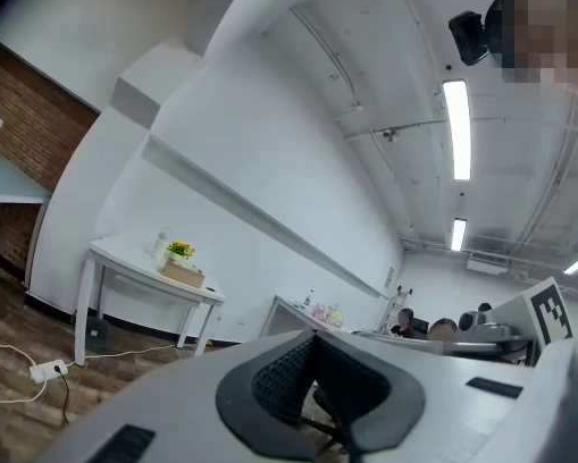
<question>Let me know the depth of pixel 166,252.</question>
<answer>115 cm</answer>
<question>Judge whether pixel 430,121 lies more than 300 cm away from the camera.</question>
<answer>no</answer>
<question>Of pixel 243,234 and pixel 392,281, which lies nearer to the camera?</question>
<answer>pixel 243,234</answer>
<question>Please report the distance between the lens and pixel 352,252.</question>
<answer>258 cm</answer>
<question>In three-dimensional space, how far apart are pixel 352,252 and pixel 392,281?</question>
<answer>245 cm</answer>
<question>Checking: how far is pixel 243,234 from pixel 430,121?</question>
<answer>240 cm</answer>
